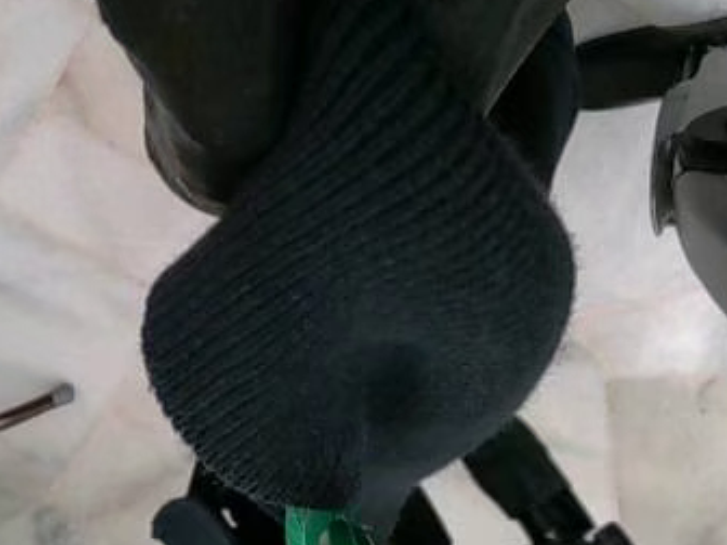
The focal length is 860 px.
Could you estimate how far the surface at (710, 418) is from the camera?
Answer:
1.000 metres or so.
Please compare the surface at (598, 33) and the surface at (593, 390) and say which is nearer to the camera.
Answer:
Closer: the surface at (598, 33)
What's the depth to the surface at (40, 314)?
Answer:
Its depth is about 1.009 metres.
Which is farther out, the surface at (308, 182) or the surface at (3, 530)?
Answer:
Farther: the surface at (3, 530)
Please estimate how far the surface at (130, 472) lies from the surface at (710, 418).
Answer:
0.705 metres or so.
